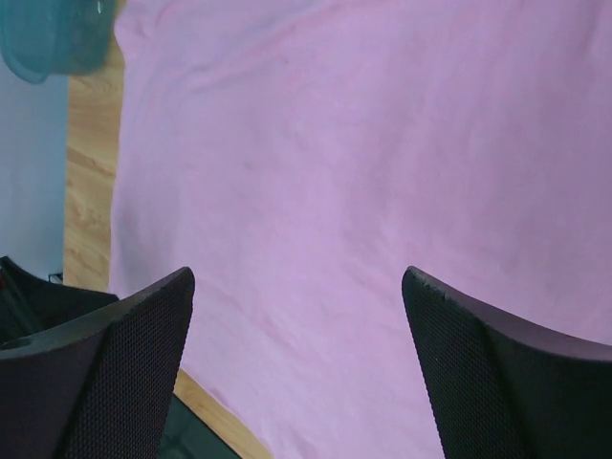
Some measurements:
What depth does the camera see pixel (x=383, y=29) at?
26 cm

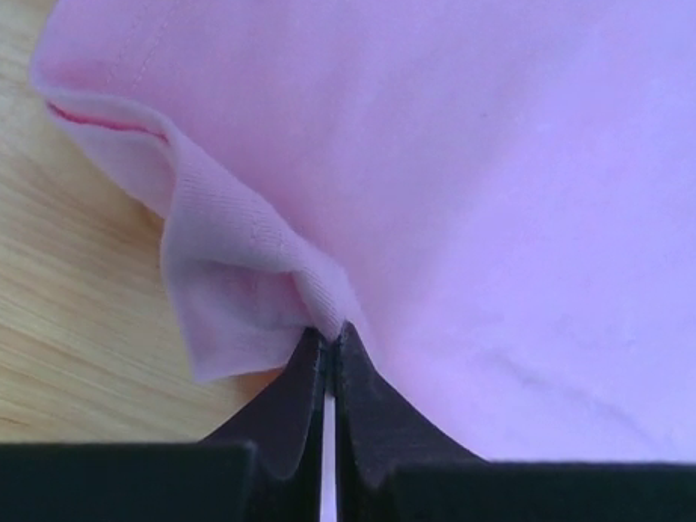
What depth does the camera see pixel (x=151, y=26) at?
14 cm

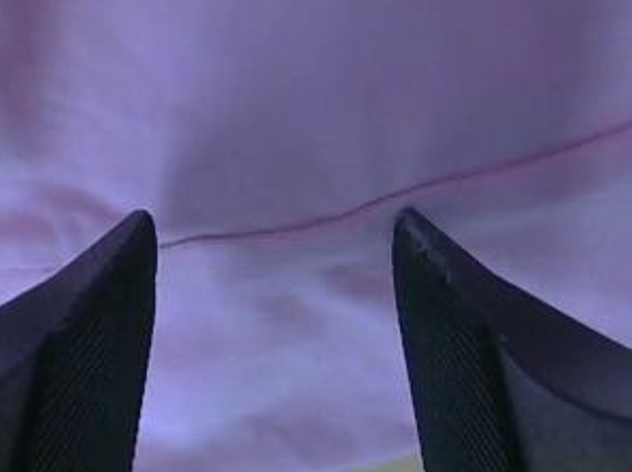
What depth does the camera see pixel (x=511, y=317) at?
10 cm

